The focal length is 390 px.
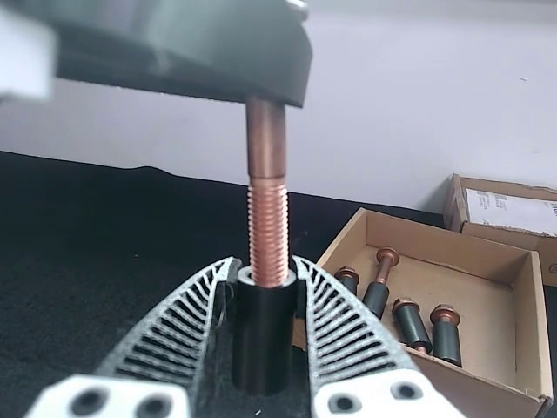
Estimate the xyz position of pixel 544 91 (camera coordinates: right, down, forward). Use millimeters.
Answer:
(253, -106, 370)

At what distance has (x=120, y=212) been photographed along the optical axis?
495 millimetres

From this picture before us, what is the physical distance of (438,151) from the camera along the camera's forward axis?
0.44 metres

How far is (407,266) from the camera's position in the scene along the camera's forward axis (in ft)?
1.23

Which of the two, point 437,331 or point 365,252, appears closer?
point 437,331

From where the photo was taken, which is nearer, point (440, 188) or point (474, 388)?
point (474, 388)

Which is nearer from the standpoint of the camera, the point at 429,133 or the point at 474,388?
the point at 474,388

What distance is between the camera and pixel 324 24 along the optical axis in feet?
1.36

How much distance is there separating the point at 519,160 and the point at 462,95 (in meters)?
0.09

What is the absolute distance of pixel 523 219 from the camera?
1.236 feet

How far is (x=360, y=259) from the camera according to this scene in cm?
38.5

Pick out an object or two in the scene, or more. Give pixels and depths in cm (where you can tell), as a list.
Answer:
- black sleeve [262, 334]
- bolt [267, 222]: 10.9 cm

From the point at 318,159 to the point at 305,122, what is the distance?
4.9 centimetres

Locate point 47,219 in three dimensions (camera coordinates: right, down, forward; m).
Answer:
(-0.277, 0.018, 0.484)

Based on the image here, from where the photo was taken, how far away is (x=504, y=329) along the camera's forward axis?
30.4 cm

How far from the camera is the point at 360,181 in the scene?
1.593 feet

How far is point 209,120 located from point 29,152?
12.83 inches

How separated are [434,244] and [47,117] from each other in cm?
55.9
